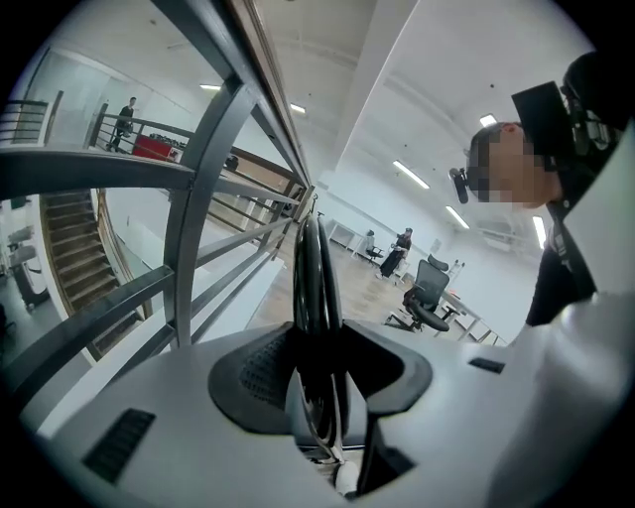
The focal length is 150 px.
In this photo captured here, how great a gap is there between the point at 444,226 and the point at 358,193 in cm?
371.5

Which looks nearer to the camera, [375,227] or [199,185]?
[199,185]

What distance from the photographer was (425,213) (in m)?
4.798

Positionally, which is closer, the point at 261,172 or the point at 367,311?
the point at 367,311

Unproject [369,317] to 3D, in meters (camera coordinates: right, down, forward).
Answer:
(0.630, 0.820, 1.677)

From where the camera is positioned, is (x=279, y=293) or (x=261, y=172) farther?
(x=261, y=172)

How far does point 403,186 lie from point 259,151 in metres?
5.097

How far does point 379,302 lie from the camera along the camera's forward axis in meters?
2.279

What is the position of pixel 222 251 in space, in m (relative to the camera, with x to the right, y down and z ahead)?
(-0.256, 0.002, 0.365)

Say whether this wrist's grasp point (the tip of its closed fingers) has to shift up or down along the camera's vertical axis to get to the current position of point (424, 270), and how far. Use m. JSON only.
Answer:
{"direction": "down", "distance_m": 0.208}

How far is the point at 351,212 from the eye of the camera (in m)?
5.026

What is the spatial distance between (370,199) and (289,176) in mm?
4191

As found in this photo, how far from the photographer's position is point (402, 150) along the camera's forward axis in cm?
323.5

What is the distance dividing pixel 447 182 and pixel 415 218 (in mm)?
1842

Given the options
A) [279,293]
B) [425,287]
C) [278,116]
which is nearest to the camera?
[278,116]

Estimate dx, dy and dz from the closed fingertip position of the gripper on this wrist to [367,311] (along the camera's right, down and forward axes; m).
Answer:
(0.644, 0.739, 1.718)

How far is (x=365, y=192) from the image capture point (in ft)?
15.714

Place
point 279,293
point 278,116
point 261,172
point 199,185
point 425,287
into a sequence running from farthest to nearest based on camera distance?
point 261,172, point 425,287, point 279,293, point 278,116, point 199,185

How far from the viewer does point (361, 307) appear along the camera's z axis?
6.069 ft

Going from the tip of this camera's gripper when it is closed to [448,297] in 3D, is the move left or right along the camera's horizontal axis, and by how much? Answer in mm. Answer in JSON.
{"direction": "right", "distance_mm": 1757}

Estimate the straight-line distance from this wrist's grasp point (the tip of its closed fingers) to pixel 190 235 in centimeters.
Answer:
25.9

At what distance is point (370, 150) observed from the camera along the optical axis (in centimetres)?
396.5

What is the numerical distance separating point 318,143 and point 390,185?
2.779 meters

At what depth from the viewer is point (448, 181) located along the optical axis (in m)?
3.161

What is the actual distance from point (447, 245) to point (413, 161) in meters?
3.898

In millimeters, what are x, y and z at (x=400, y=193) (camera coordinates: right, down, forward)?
(2895, -1991, 4689)

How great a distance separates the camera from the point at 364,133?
3366 mm
